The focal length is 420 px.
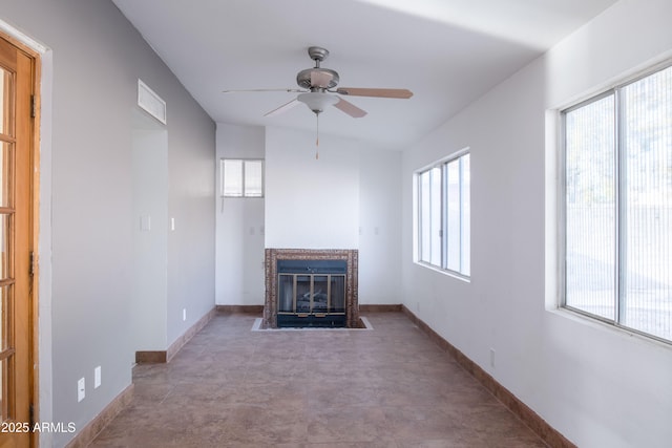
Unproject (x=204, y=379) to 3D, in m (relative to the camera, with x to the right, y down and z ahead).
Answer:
(-1.11, 1.31, 3.55)

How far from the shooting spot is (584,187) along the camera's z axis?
2.43 meters

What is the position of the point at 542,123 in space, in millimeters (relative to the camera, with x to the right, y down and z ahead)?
(1301, -636, 2664)

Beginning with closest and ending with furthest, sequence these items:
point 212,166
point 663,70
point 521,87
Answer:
point 663,70
point 521,87
point 212,166

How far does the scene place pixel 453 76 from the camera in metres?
3.20

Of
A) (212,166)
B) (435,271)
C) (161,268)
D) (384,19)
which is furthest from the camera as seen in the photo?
(212,166)

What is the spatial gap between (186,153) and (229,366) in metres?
2.27

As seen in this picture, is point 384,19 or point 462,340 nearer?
point 384,19

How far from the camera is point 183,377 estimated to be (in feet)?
11.8

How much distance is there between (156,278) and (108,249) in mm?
1230

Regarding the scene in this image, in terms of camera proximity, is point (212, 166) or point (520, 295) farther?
point (212, 166)

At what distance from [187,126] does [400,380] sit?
132 inches

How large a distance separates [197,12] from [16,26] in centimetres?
108

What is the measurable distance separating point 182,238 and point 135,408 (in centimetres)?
183

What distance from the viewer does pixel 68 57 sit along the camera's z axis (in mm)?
2273

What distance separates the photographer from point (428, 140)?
16.6ft

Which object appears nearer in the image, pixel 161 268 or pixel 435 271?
pixel 161 268

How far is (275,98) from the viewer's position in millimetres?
4398

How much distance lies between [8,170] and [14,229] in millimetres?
267

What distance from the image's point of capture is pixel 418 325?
539 cm

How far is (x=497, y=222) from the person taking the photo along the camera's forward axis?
3295 millimetres

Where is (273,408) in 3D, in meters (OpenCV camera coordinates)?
(-0.44, 1.31, 2.99)

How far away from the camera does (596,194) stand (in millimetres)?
2328
